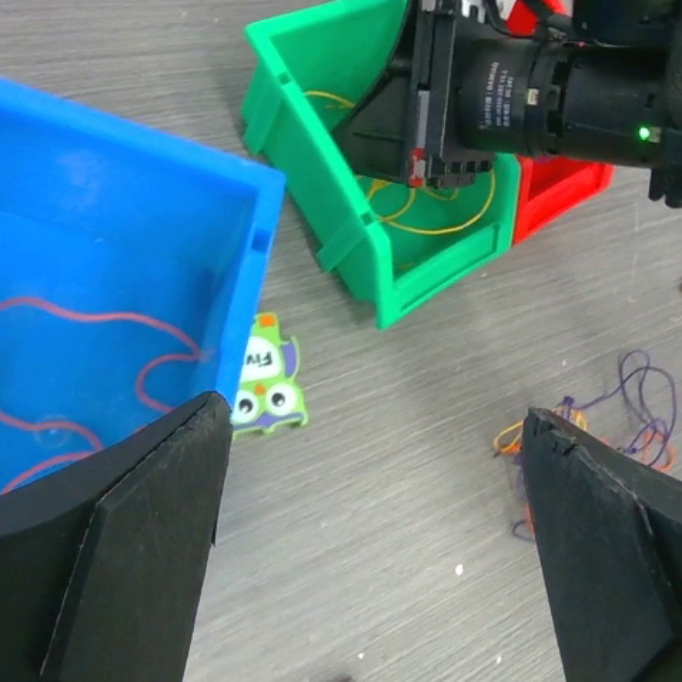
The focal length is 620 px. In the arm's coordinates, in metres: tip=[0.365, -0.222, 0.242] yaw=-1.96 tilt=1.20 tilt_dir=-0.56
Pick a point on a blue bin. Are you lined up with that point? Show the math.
Blue bin: at (40, 217)
Spot straight below the gripper: (220, 481)
Error right in the picture ≈ -0.108 m
Error up in the picture ≈ 0.135 m
Picture right, in the arm's axes = (cos(yaw), sin(yaw)) = (cos(-1.96), sin(-1.96)) = (-0.379, -0.925)
Picture up, in the arm's axes = (-sin(yaw), cos(yaw)) = (0.925, -0.379)
Move = error right × picture right + error up × picture up = -0.108 × (-0.379, -0.925) + 0.135 × (0.925, -0.379) = (0.166, 0.049) m
Goal = tip + move = (0.365, -0.222) + (0.166, 0.049) = (0.531, -0.173) m
Distance to move = √(0.166² + 0.049²) = 0.173 m
Lined up (within 0.02 m)? 0.173 ≥ 0.02, so no
